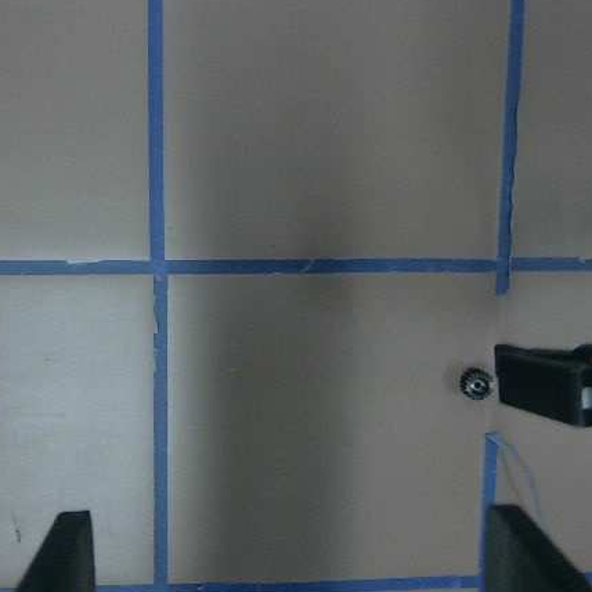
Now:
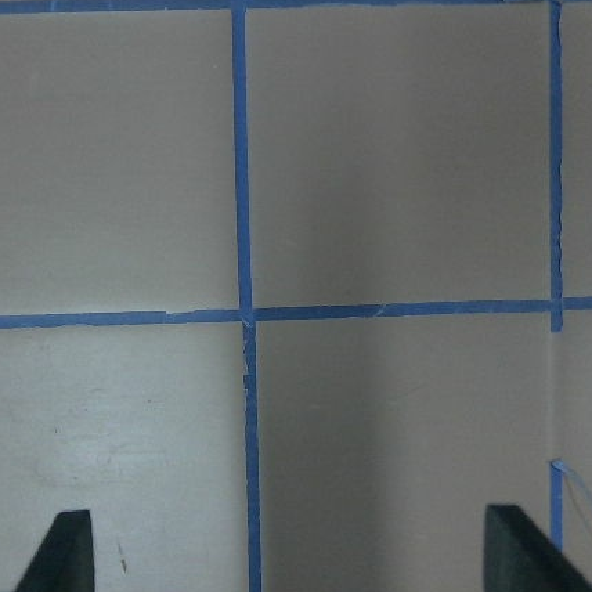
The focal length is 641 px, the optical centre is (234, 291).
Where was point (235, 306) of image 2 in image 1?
[146, 257]
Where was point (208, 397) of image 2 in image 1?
[113, 357]
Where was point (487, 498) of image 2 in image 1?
[416, 473]
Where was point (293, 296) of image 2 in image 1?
[211, 248]
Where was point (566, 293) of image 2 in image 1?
[515, 253]
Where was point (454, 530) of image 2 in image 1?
[379, 506]
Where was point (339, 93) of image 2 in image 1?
[269, 15]
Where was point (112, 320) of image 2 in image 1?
[6, 268]
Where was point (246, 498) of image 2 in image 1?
[154, 467]
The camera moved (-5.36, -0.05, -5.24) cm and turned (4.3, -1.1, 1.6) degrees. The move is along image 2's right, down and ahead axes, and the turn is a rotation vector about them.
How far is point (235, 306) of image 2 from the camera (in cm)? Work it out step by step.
Same point in image 1: (146, 257)
Lens distortion: small
Without the rotation = (146, 257) rotated by (-4.3, 1.1, -1.6) degrees = (158, 307)
Parallax in x = 158 - 235 = -77 px
Pixels from centre = 158 - 234 = -76 px
Depth = (focal length · move right - pixels from centre · move ahead) / parallax = (641 · (-5.36) - (-76) · (-5.24)) / (-77) = (-3435.76 - 398.24) / (-77) = -3834 / (-77) = 49.8 cm
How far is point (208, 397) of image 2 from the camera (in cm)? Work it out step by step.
Same point in image 1: (113, 357)
Lens distortion: small
Without the rotation = (113, 357) rotated by (-4.3, 1.1, -1.6) degrees = (127, 409)
Parallax in x = 127 - 208 = -81 px
Pixels from centre = 127 - 234 = -107 px
Depth = (focal length · move right - pixels from centre · move ahead) / parallax = (641 · (-5.36) - (-107) · (-5.24)) / (-81) = (-3435.76 - 560.68) / (-81) = -3996.44 / (-81) = 49.3 cm
